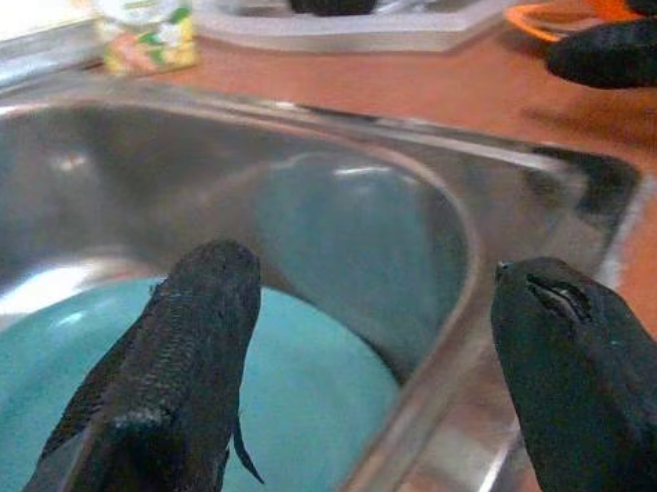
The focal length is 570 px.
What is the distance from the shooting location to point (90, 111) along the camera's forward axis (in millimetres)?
390

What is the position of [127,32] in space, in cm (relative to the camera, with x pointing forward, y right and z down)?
(42.4, -15.4, -16.4)

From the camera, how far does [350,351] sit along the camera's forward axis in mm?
321

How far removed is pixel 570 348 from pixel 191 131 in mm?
320

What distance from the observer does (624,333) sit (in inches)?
2.85

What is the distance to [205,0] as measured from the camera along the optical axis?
0.563 meters

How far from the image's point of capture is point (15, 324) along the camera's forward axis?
0.308 m

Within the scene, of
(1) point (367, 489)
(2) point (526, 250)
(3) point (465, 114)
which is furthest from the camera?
(3) point (465, 114)

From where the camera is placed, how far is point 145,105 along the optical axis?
1.222ft

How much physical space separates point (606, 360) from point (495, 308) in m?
0.034

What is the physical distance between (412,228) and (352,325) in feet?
0.314

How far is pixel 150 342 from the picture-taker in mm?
69

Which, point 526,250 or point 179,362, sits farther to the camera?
point 526,250

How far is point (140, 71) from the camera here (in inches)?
17.33

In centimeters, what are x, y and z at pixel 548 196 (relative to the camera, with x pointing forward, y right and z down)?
(22.2, 8.7, -1.9)

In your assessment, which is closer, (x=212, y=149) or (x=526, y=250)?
(x=526, y=250)

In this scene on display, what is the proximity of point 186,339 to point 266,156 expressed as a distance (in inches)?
10.53

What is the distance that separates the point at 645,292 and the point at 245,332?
0.142 metres

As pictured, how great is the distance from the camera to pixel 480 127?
0.298 meters

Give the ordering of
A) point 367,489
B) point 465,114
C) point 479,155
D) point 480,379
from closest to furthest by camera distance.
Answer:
1. point 367,489
2. point 480,379
3. point 479,155
4. point 465,114

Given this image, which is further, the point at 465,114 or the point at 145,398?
the point at 465,114

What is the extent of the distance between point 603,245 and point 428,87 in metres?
0.197

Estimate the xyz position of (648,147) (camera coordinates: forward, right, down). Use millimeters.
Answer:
(261, 150, -47)
